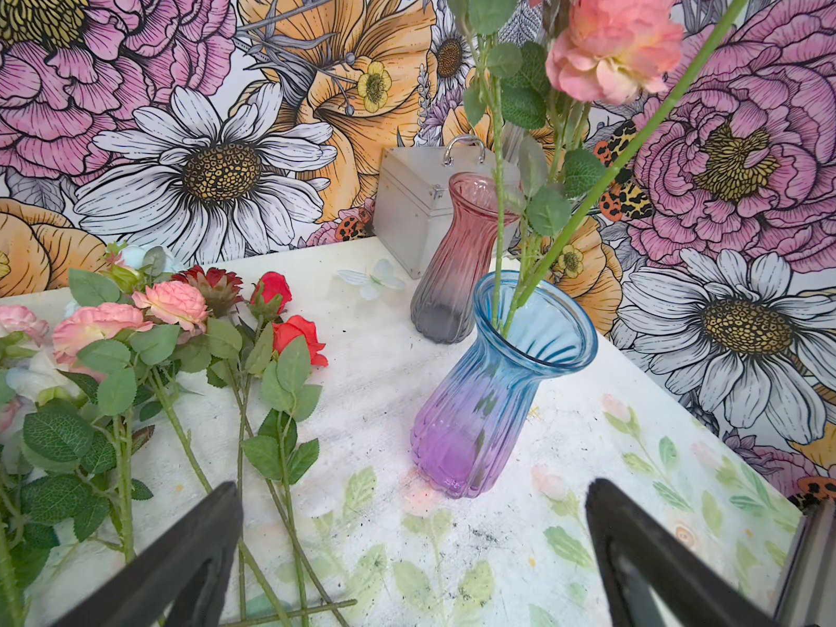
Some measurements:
Judging sizes from this photo as if everything were the same distance away, would you underestimate or overestimate the size of the blue vase at x=469, y=421 relative to the pink-grey vase at x=441, y=299?
=> Overestimate
Compared with the pink-grey vase at x=441, y=299, does the blue vase at x=469, y=421 need the focus ring turned more toward minimum focus?
=> Yes
If I nudge the blue vase at x=469, y=421 horizontally to increase its separation from the gripper, does it move left or right?
=> Right
